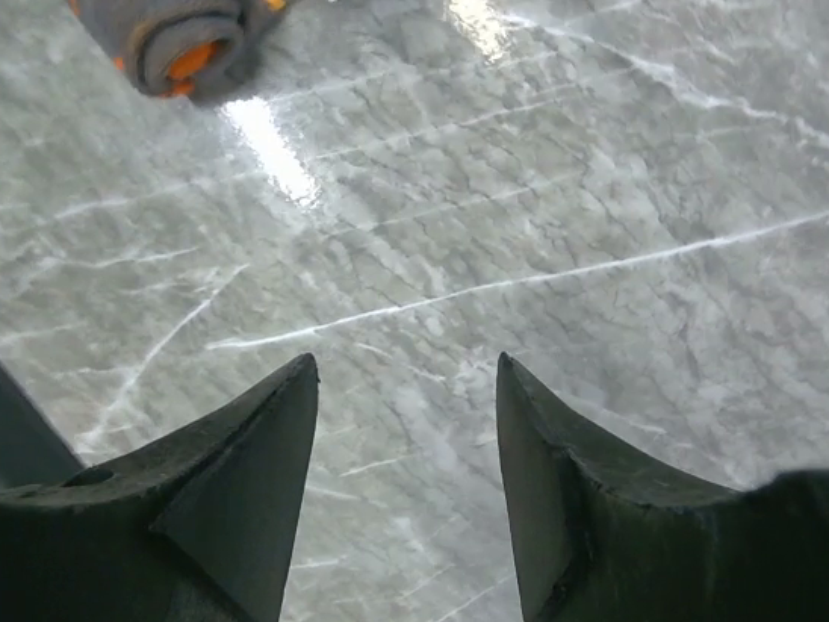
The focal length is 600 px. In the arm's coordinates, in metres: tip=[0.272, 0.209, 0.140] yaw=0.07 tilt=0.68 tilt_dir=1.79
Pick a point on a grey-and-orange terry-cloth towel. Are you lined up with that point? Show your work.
Grey-and-orange terry-cloth towel: pixel (179, 8)
Where the gripper would land if it went straight down: (450, 281)
Error right in the image ≈ -0.100 m
Error up in the image ≈ 0.109 m
Image right, in the arm's axes = (cos(yaw), sin(yaw)) = (cos(0.07), sin(0.07)) = (0.998, 0.070)
Image up, in the arm's axes = (-sin(yaw), cos(yaw)) = (-0.070, 0.998)
Move = error right × image right + error up × image up = -0.100 × (0.998, 0.070) + 0.109 × (-0.070, 0.998) = (-0.107, 0.102) m
New position = tip + move = (0.272, 0.209) + (-0.107, 0.102) = (0.165, 0.311) m
Length of the move = √((-0.107)² + 0.102²) = 0.148 m
Lined up (within 0.02 m)? 0.148 ≥ 0.02, so no
